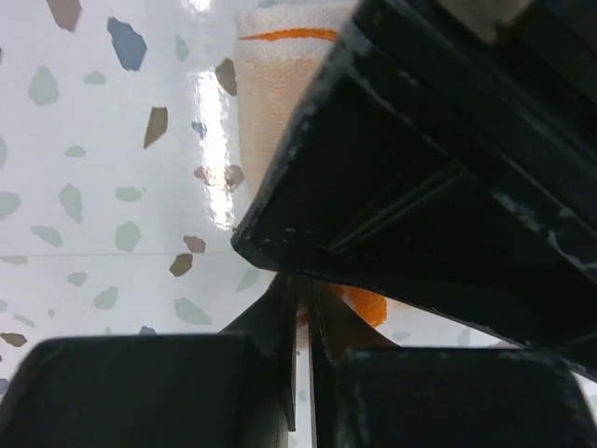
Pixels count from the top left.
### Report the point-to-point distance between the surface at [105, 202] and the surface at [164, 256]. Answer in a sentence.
The surface at [105, 202] and the surface at [164, 256] are 34 millimetres apart.

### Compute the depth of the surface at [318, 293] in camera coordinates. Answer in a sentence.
The z-distance from the camera to the surface at [318, 293] is 110 millimetres.

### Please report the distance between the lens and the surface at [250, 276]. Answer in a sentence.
The estimated depth of the surface at [250, 276] from the camera is 170 millimetres.

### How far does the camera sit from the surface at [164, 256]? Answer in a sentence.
From where the picture was taken, the surface at [164, 256] is about 167 millimetres away.

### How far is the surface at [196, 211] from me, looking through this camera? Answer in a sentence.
The surface at [196, 211] lies at roughly 159 millimetres from the camera.

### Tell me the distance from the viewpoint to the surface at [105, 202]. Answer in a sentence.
The surface at [105, 202] sits 158 millimetres from the camera.

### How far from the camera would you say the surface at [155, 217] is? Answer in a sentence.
Seen from the camera, the surface at [155, 217] lies at a depth of 160 millimetres.

